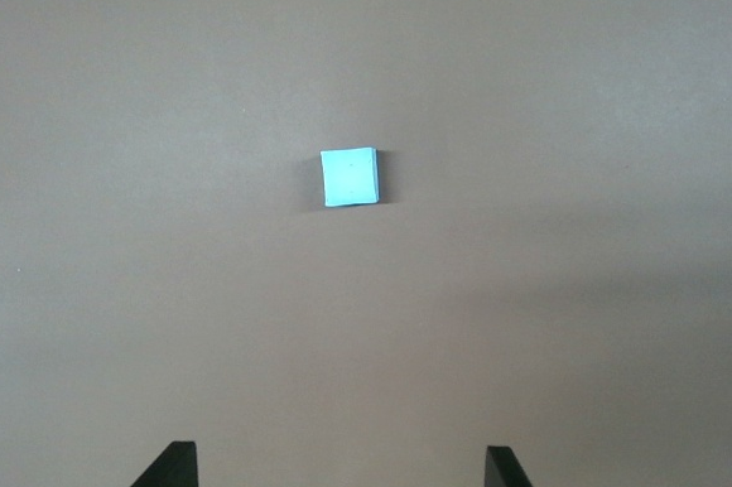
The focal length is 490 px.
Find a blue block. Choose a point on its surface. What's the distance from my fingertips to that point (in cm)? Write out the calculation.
Where the fingertips would meet: pixel (341, 474), depth ≈ 16.4 cm
Blue block: pixel (350, 169), depth ≈ 54.7 cm
Forward = object depth − fingertip depth = 54.7 − 16.4 = 38.3 cm
Right of the fingertips ≈ -1.5 cm
Down from the fingertips ≈ -19.6 cm
Distance = √(forward² + right² + down²) = √(38.3² + (-1.5)² + (-19.6)²) = 43.0 cm
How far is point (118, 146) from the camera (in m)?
0.61
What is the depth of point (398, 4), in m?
0.56
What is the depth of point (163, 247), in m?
0.64
